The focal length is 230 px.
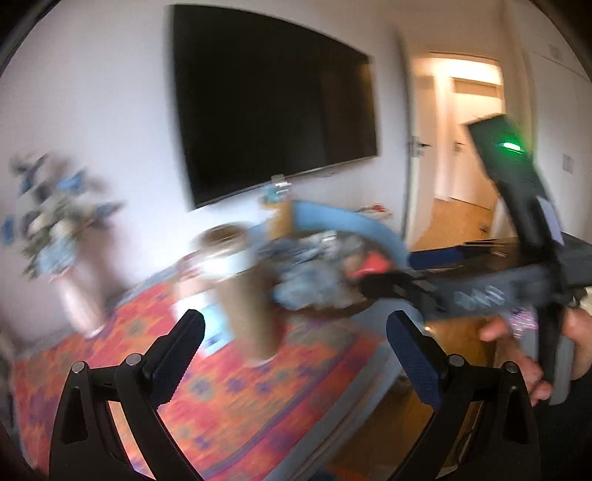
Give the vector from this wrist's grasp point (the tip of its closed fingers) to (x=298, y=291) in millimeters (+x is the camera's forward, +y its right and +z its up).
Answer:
(180, 7, -26)

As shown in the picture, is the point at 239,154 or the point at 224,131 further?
the point at 239,154

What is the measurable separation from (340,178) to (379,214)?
0.33 metres

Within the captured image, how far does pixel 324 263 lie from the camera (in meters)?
0.38

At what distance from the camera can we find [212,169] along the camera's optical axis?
493mm

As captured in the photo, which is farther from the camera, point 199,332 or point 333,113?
point 333,113

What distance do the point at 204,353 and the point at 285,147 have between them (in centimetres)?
56.9

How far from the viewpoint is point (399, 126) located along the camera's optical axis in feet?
4.37

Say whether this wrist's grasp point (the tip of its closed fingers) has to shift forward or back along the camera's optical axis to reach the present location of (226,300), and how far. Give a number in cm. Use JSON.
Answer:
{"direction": "forward", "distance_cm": 11.4}

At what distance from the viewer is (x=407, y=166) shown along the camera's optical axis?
1.61 metres

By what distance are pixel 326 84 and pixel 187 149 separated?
55.9 cm

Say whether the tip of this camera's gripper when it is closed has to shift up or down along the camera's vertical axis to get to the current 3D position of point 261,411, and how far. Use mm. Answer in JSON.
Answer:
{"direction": "down", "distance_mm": 176}

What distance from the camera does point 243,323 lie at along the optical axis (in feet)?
0.86

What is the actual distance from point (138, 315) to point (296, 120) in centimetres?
68.1

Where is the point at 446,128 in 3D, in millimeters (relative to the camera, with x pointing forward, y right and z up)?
(2498, 2291, 1780)

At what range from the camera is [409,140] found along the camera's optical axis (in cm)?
148.1

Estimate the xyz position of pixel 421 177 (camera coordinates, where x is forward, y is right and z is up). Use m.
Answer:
(1.698, 1.123, 0.614)

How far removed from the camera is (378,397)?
0.788 ft

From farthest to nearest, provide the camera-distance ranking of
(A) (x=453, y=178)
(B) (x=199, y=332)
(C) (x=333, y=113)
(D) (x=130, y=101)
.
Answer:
(A) (x=453, y=178)
(C) (x=333, y=113)
(D) (x=130, y=101)
(B) (x=199, y=332)

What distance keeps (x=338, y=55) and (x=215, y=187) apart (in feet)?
2.40

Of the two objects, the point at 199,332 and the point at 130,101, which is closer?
the point at 199,332

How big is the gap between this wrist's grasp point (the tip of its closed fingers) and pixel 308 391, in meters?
0.20

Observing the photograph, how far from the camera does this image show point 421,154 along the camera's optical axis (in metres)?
1.58

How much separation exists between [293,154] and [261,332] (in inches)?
21.54

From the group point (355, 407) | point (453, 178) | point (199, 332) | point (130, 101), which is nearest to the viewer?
point (199, 332)

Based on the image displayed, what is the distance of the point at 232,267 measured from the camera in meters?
0.22

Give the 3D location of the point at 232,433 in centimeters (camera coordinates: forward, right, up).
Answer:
(20.5, -7.6, -23.2)
